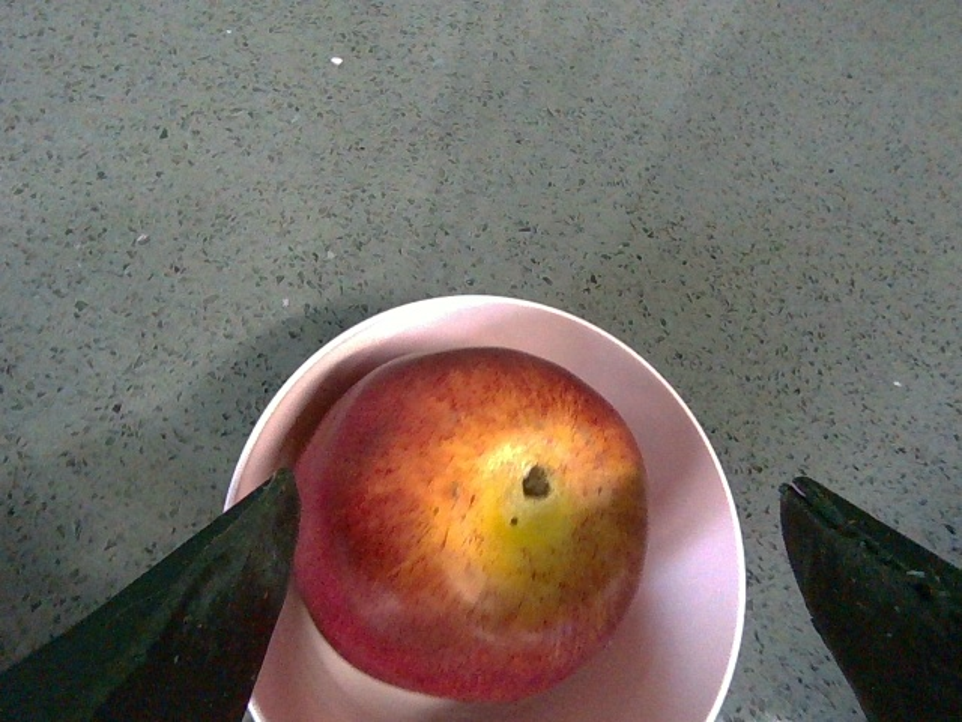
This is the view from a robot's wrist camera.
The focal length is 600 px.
### Imagine someone sliding the apple at (469, 557) over to the bowl at (666, 665). Right or left, in the image?
Right.

### If the goal is to widen the gap to the bowl at (666, 665), should the gripper travel up or down in the image?
Up.

